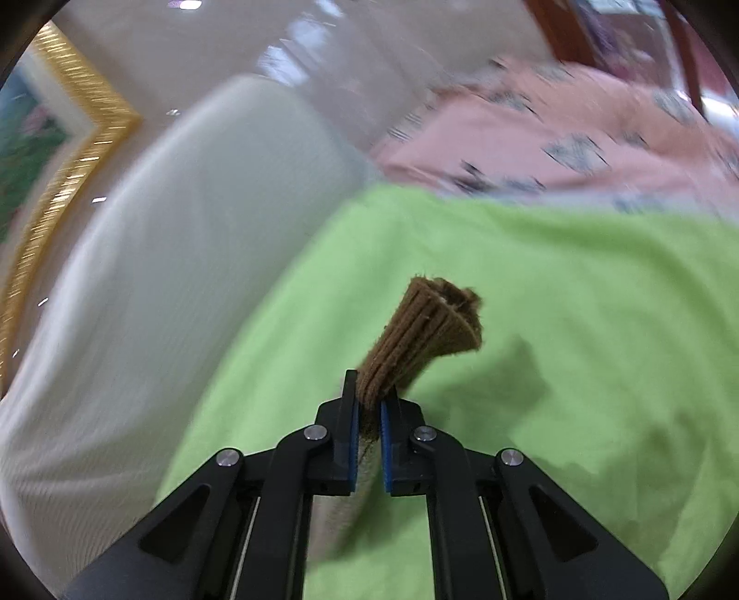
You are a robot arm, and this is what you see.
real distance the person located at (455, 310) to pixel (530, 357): Person not visible.
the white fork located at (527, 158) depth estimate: Not in this picture.
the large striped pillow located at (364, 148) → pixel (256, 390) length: No large striped pillow visible.
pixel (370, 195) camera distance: 457 millimetres.
